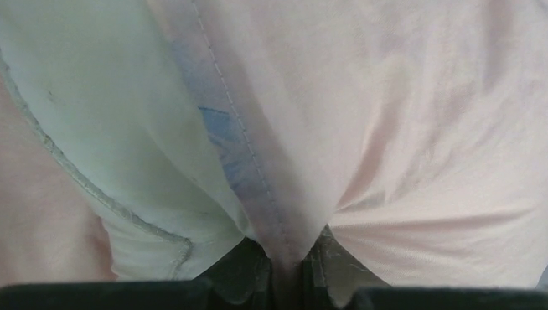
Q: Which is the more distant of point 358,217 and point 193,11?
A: point 358,217
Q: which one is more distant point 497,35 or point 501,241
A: point 501,241
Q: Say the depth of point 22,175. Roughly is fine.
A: 181 millimeters
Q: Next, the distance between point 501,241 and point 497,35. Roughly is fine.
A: 99 millimeters
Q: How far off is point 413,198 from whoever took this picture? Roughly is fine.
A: 148 millimeters
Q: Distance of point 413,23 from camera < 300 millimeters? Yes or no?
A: yes
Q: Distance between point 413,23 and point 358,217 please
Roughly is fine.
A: 77 millimeters
